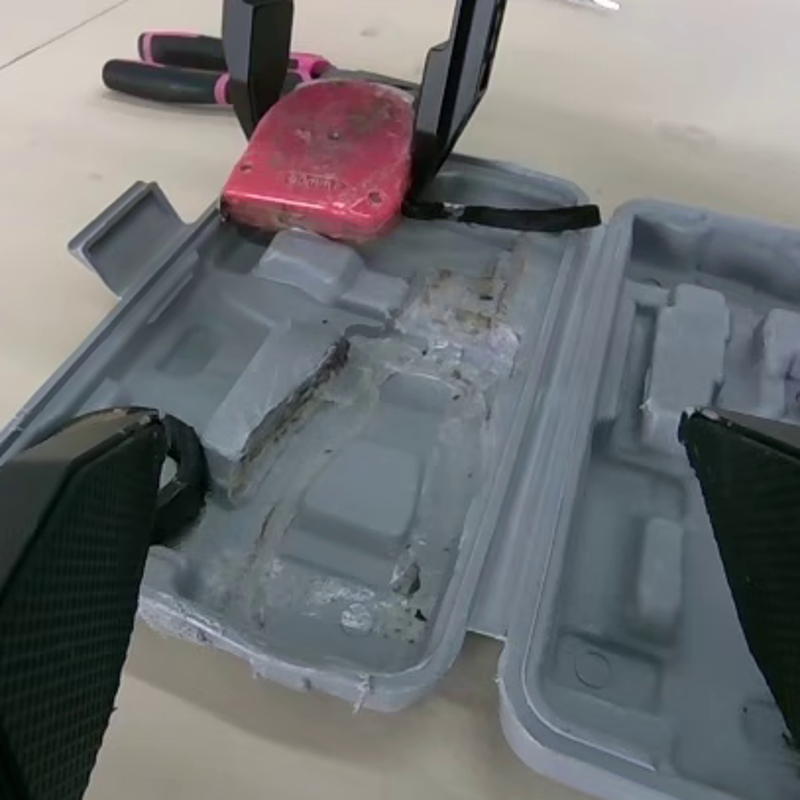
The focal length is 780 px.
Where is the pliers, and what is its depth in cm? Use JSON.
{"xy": [183, 73], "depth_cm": 36.2}
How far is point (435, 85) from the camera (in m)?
0.250
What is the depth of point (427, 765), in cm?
15.5
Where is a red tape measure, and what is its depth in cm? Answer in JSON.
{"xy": [325, 150], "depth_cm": 26.2}
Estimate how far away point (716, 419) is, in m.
0.095
